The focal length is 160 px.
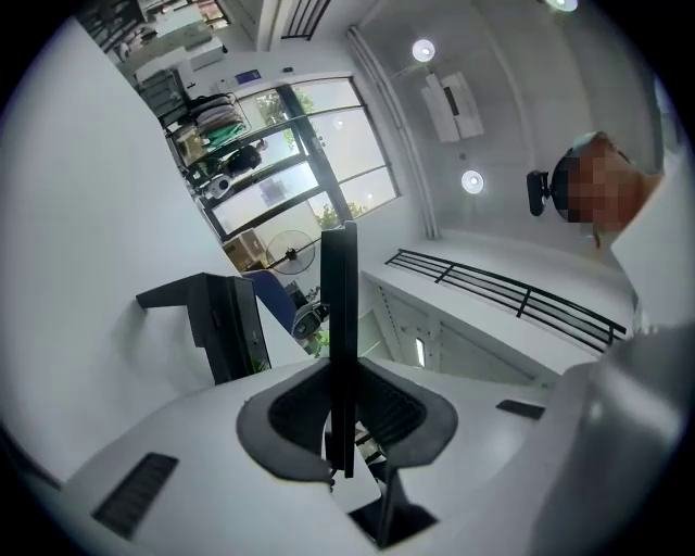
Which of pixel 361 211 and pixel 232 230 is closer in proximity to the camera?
pixel 232 230

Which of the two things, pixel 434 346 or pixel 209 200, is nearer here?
pixel 209 200

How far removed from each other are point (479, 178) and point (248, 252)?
4.686 m

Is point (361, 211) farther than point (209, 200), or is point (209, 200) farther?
point (361, 211)

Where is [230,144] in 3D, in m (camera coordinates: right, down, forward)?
(-2.136, -2.502, 2.197)

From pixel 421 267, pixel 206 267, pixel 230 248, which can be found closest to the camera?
pixel 206 267

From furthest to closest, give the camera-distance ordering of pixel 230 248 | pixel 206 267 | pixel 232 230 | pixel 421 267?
1. pixel 421 267
2. pixel 232 230
3. pixel 230 248
4. pixel 206 267

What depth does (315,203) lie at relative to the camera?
11.043ft

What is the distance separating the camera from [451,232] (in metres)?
3.922

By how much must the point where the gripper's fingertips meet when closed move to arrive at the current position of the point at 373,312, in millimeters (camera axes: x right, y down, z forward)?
(810, 940, 4498)

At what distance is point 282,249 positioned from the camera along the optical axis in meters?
2.635

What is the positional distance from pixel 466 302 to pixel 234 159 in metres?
4.639

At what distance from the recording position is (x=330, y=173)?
3195 millimetres

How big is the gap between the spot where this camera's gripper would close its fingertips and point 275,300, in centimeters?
76.0

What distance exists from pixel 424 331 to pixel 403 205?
3.315 metres

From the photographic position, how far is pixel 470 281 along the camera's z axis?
99.82 inches

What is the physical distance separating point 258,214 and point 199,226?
9.724 ft

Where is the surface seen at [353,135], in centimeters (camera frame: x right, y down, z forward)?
(21.6, -343.9, 321.0)

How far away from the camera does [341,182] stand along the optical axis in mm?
3451

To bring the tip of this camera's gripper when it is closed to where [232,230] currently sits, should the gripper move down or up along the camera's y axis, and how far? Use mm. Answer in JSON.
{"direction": "up", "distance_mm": 971}

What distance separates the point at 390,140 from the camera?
3.357m

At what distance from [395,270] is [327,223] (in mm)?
1860

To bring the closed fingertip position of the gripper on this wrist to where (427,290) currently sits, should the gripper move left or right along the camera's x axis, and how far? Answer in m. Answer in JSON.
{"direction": "right", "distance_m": 1.387}

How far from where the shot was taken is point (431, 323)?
106.91 inches

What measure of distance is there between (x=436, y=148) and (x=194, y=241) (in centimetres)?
477.4

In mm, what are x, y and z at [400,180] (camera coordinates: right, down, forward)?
(1521, -2657, 3976)

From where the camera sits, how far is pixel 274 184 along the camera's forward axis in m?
2.871
